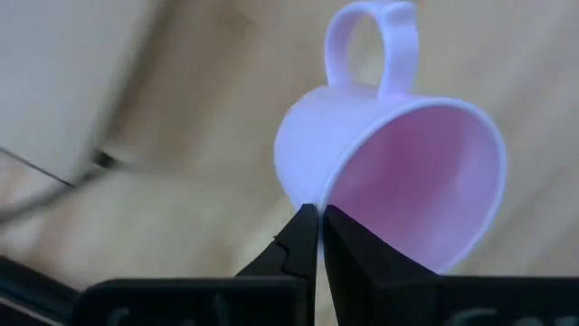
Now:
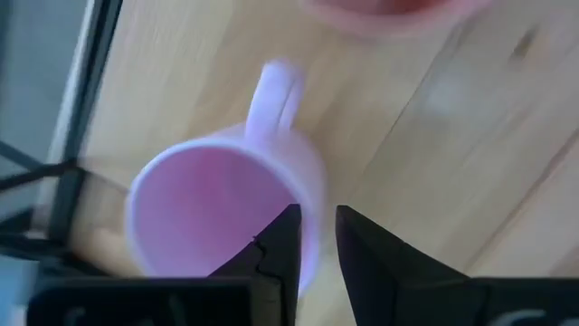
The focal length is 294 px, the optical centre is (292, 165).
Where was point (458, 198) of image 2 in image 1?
[267, 112]
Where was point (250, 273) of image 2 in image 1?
on the gripper
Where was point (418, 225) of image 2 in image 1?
[230, 140]
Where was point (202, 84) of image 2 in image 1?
out of view
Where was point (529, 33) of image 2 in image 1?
out of view
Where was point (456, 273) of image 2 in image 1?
on the gripper
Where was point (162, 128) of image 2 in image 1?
out of view
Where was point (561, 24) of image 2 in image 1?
out of view
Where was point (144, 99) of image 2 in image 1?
out of view
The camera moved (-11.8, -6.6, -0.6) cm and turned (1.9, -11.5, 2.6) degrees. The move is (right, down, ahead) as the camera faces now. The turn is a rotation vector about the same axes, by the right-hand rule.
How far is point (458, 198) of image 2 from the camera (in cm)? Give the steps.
Same point in image 1: (267, 112)
Lens distortion: small
With the camera's turn undone = (267, 112) rotated by (-1.9, 11.5, -2.6) degrees = (324, 122)
Disparity in x = 324 − 458 = -134 px
Pixels from centre = 324 − 292 = 32 px
Depth = (focal length × move right − pixels from centre × move ahead) / disparity = (294 × (-11.8) − 32 × (-0.6)) / (-134) = (-3469.2 − (-19.2)) / (-134) = -3450 / (-134) = 25.7 cm
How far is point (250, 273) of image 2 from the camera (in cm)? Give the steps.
Same point in image 1: it moves with the camera, so can't triangulate
Estimated depth ≈ 5.8 cm
